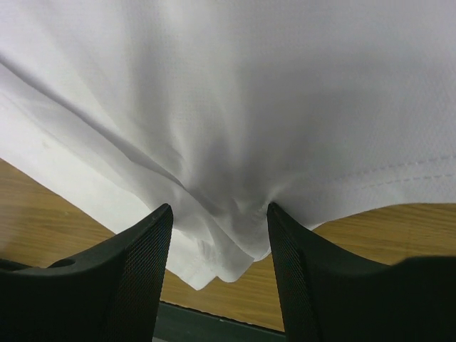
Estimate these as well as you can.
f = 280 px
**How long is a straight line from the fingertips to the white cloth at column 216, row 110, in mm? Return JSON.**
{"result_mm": 54}

